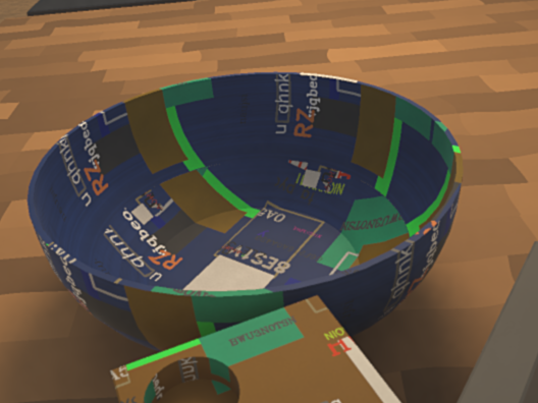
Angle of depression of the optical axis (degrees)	34°
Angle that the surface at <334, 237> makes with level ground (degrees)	0°
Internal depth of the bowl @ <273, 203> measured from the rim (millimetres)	71 millimeters
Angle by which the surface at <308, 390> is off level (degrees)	0°
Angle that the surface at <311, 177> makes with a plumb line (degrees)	45°
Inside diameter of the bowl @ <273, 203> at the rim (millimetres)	191 millimeters
